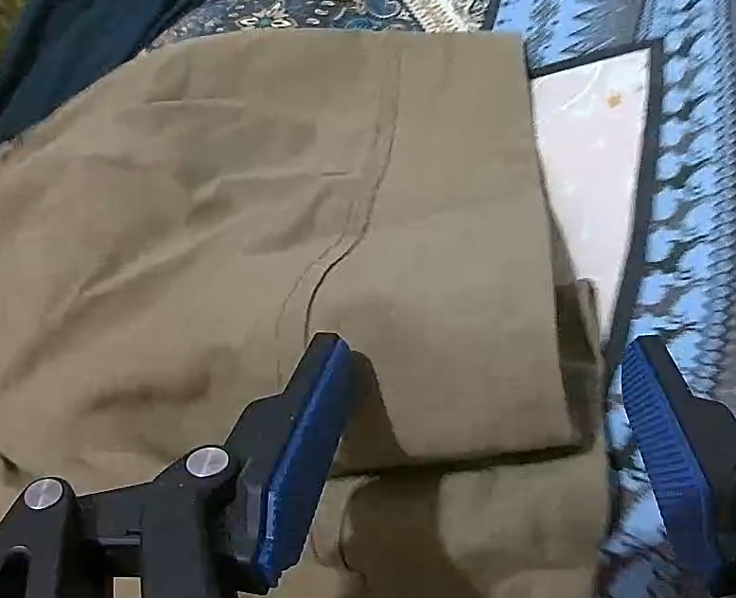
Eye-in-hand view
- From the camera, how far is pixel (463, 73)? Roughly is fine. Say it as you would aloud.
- Twenty-three centimetres
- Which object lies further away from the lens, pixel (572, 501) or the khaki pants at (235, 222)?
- The khaki pants at (235, 222)
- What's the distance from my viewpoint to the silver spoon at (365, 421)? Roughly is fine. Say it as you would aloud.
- No silver spoon in this image
